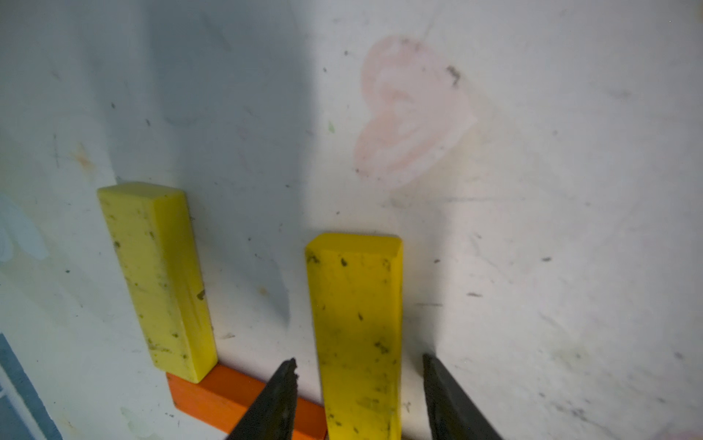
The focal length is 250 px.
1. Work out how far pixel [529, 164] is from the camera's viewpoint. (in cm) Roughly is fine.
About 6cm from the camera.
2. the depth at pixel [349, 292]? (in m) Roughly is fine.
0.08m, roughly.
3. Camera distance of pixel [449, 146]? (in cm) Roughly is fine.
Approximately 7cm.
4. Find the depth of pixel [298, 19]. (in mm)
68mm or so.
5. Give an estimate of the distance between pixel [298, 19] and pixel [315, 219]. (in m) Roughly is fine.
Close to 0.05m.
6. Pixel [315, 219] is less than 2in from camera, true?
Nope.
